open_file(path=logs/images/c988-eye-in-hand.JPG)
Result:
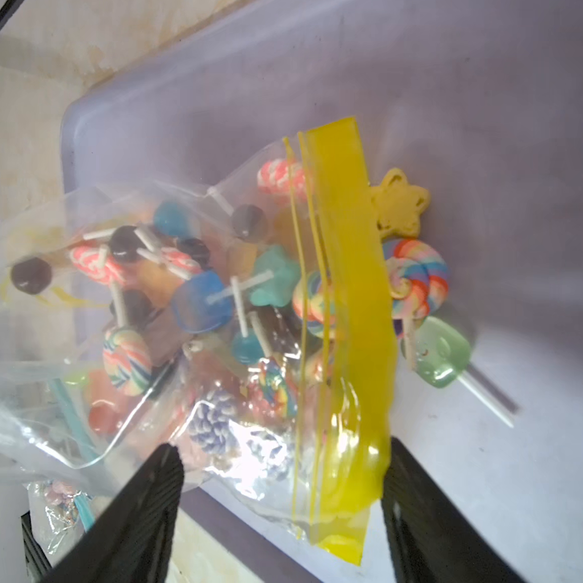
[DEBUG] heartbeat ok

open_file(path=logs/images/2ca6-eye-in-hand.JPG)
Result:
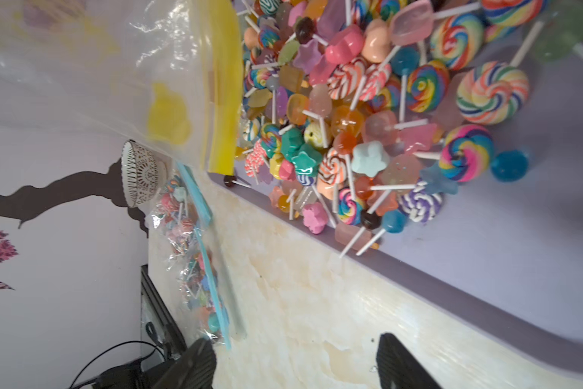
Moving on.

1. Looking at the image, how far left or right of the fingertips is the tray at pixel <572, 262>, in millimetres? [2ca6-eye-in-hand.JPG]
124 right
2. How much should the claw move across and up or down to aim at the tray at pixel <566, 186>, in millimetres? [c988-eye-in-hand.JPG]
83 right; 64 up
